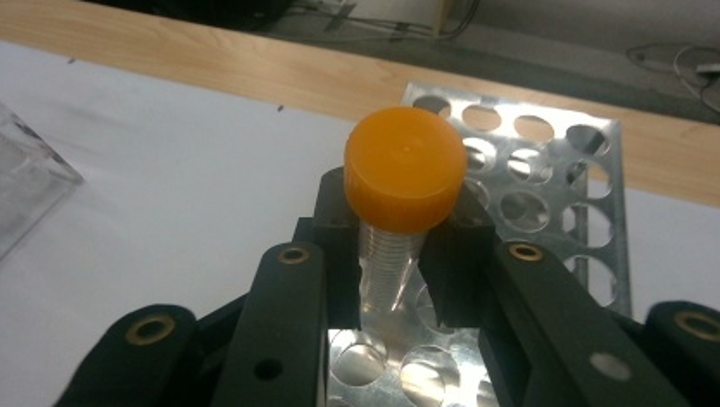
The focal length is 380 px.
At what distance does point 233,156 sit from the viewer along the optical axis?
0.857 feet

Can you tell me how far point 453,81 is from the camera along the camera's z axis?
328 mm

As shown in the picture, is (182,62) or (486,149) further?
(182,62)

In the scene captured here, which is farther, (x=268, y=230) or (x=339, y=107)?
(x=339, y=107)

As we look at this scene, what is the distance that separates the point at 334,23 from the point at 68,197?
1480mm

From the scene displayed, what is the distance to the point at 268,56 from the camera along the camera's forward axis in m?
0.354

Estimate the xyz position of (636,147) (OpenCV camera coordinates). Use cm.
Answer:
(21.1, -4.3, 28.4)

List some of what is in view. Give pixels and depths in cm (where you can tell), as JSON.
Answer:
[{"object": "orange-capped tube", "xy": [401, 197]}, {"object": "metal rack", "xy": [529, 183], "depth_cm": 15.5}]

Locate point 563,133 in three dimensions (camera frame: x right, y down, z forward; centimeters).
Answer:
(9.3, -3.2, 17.0)

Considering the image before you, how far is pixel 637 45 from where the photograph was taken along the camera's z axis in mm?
1422

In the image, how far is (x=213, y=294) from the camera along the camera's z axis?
20.9cm

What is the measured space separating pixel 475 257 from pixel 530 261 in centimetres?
1.0

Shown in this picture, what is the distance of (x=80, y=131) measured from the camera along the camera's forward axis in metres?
0.277

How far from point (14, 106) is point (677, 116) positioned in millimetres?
1612

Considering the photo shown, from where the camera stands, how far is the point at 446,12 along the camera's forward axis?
1437mm

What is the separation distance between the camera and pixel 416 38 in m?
1.461

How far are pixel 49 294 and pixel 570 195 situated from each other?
27.2 centimetres

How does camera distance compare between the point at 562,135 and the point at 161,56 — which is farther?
the point at 161,56
